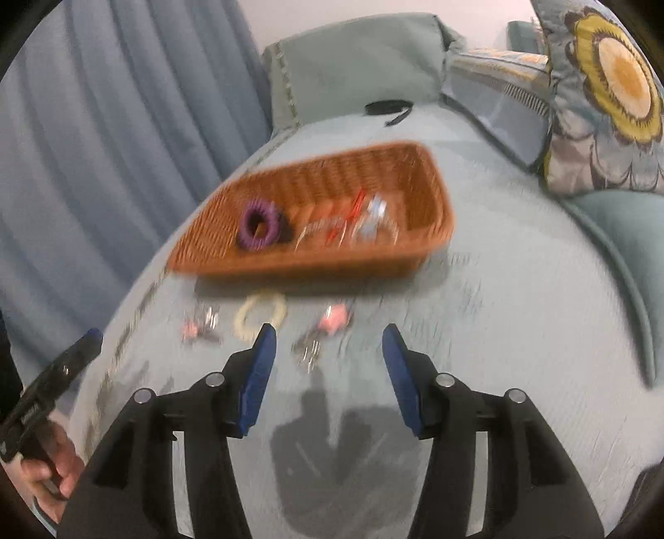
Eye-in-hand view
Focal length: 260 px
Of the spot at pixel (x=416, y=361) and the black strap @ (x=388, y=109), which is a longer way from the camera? the black strap @ (x=388, y=109)
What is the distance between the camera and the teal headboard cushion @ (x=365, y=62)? approximately 30.7 in
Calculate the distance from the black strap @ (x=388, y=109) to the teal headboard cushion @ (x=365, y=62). approximately 10.3 in
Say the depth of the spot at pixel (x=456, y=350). approximately 6.4 in
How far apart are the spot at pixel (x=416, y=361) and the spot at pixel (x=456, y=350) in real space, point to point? approximately 3.8 in
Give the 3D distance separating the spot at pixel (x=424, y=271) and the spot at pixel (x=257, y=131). approximately 41.6 in
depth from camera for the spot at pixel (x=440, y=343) approximately 6.7 in
